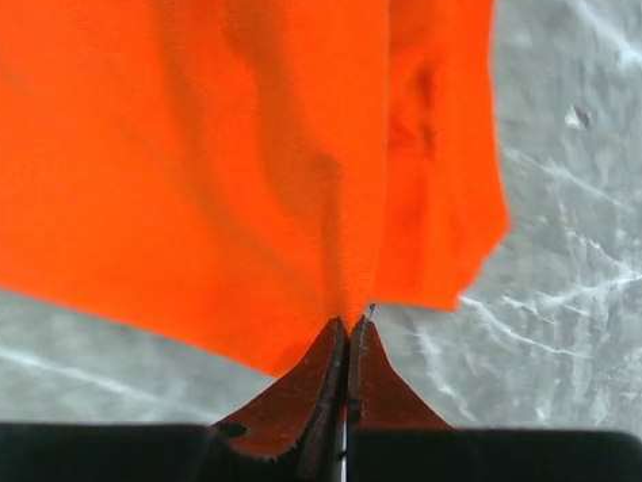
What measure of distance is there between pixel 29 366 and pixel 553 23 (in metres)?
0.298

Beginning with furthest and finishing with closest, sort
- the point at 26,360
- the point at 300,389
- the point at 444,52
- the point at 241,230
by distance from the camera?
the point at 26,360
the point at 444,52
the point at 241,230
the point at 300,389

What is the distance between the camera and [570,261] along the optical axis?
268 mm

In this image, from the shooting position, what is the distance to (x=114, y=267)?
0.762 feet

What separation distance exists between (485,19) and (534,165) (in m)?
0.073

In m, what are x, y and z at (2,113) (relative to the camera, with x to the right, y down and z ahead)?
(-0.134, -0.054, 0.239)

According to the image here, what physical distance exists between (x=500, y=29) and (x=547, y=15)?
0.024 m

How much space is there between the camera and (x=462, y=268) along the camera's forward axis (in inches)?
10.31

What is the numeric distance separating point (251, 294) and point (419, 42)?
13.1 cm

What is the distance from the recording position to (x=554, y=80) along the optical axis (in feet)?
0.829

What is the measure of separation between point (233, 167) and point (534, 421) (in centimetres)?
21.0

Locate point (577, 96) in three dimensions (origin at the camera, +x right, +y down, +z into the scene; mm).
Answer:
(126, -71, 254)

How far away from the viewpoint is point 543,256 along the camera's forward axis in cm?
26.6

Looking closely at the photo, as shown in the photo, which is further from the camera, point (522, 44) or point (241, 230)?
point (522, 44)

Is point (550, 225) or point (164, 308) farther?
point (550, 225)

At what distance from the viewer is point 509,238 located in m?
0.264

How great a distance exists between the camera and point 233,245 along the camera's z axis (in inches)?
8.67

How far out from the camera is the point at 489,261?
26.5cm

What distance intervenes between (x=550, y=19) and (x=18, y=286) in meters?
0.277

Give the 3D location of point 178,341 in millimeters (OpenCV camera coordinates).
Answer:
(-69, 49, 264)

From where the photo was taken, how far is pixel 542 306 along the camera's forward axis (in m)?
0.271

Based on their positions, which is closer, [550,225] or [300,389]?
[300,389]

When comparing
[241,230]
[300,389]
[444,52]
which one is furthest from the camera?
[444,52]
